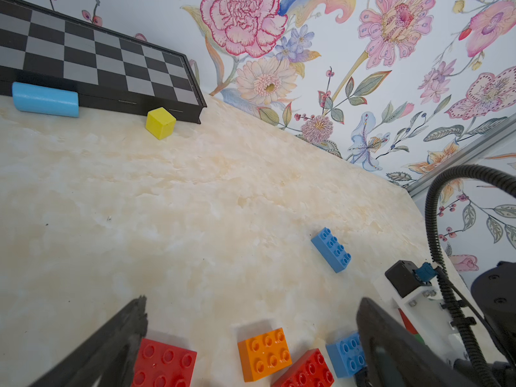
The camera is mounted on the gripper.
fingertip-to-orange studded brick at <264, 351> displacement ... Right 0.5 inches; down 5.7 inches; forward 2.4 inches.
fingertip-to-red studded plastic brick at <163, 363> displacement ... Left 2.8 inches; down 4.3 inches; forward 1.3 inches.
